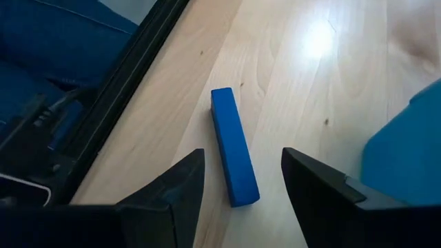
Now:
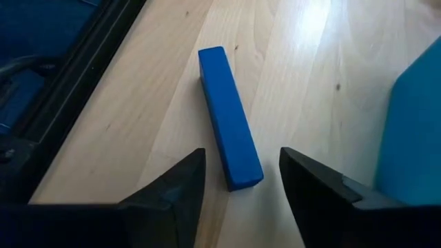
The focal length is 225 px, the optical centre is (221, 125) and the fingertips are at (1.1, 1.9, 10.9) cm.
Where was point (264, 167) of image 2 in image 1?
[260, 189]
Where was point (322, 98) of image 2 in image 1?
[312, 131]
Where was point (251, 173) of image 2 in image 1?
[249, 192]
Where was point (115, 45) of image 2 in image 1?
[139, 76]
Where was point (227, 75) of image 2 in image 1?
[234, 111]
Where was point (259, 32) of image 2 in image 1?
[261, 71]
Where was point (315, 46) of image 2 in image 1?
[309, 86]
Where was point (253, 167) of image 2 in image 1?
[252, 188]
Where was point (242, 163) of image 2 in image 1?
[242, 183]
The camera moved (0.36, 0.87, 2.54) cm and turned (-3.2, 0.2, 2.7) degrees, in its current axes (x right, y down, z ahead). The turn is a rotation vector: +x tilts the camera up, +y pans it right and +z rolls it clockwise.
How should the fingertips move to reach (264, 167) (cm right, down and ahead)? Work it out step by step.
In image 1: (260, 189)
Lens distortion: small
With the camera's turn undone = (260, 189) rotated by (3.2, -0.2, -2.7) degrees = (261, 174)
Disparity in y = 174 - 167 = 7 px, too small to triangulate
Depth by eye ~ 11.7 cm
Right of the camera = (x - centre x) * depth / focal length = (264 - 221) * 11.7 / 225 = 2.2 cm
Down from the camera = (y - centre y) * depth / focal length = (167 - 125) * 11.7 / 225 = 2.2 cm
Offset = (right, down, depth) - fingertips = (2.2, 2.2, 11.7) - (1.1, 1.9, 10.9) = (1.1, 0.3, 0.8) cm
Would closing now pinch that exact spot? maybe
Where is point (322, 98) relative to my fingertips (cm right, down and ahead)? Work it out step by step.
In image 1: (312, 131)
Lens distortion: small
With the camera's turn undone = (312, 131) rotated by (3.2, -0.2, -2.7) degrees = (311, 114)
Disparity in y = 114 - 98 = 16 px
Pixels from centre = 114 - 125 = -11 px
Depth = (focal length * move down - pixels from centre * move ahead) / disparity = (225 * 0.87 - (-11) * 2.54) / 16 = (195.75 - (-27.94)) / 16 = 223.69 / 16 = 14.0 cm
Right of the camera = (x - centre x) * depth / focal length = (322 - 221) * 14.0 / 225 = 6.3 cm
Down from the camera = (y - centre y) * depth / focal length = (98 - 125) * 14.0 / 225 = -1.7 cm
Offset = (right, down, depth) - fingertips = (6.3, -1.7, 14.0) - (1.1, 1.9, 10.9) = (5.2, -3.6, 3.1) cm
Would closing now pinch that exact spot? no
